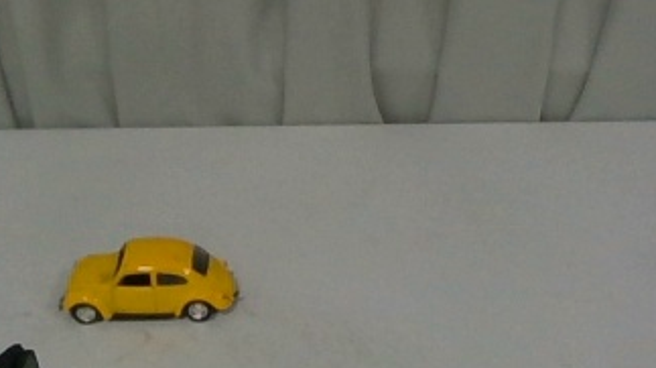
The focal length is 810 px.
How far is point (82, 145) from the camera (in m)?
0.699
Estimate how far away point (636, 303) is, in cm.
50.5
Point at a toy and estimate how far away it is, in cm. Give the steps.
Pixel: (155, 277)
Edges: (69, 283), (233, 277)
Size in pixels = √((233 − 69)² + (283 − 277)²) = 164 px
Physical size ≈ 9.8 cm
Distance from the camera = focal length × physical size ÷ size in pixels = 810 × 9.8 ÷ 164 = 48.4 cm
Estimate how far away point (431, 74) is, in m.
0.655
